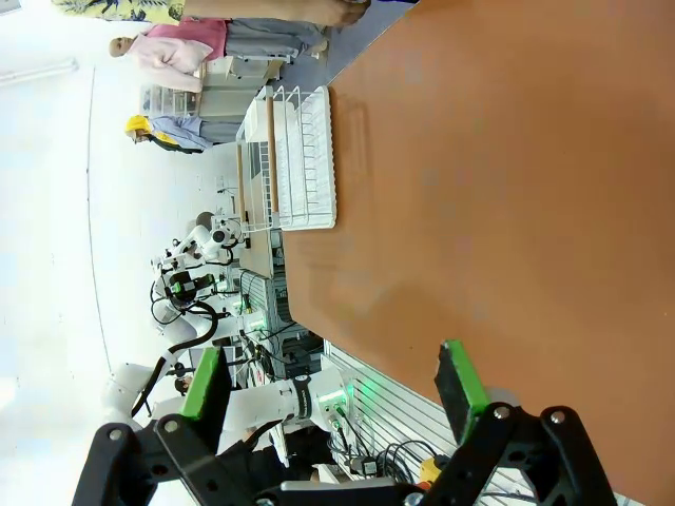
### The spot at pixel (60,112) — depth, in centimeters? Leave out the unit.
303

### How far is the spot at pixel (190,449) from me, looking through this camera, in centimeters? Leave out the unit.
9

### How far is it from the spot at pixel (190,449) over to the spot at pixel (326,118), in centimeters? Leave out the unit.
78

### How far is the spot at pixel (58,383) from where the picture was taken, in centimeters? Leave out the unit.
304

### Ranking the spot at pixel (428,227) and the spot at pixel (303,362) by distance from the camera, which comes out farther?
spot at pixel (303,362)

